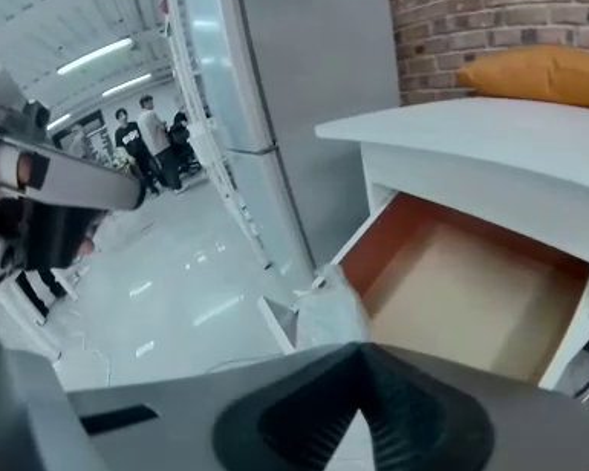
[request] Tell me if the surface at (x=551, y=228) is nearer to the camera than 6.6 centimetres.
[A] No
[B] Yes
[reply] [A]
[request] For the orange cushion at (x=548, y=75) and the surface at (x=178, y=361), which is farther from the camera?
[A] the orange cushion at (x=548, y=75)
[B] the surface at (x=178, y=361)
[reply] [B]
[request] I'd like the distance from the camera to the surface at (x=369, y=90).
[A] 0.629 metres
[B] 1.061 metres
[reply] [A]
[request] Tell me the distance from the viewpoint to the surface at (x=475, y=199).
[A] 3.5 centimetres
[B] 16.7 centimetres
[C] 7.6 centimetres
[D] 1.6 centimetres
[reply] [B]
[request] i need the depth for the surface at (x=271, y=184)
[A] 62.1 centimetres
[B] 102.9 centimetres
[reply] [A]
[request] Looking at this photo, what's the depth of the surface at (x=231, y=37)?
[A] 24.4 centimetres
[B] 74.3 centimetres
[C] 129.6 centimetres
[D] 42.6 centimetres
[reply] [D]
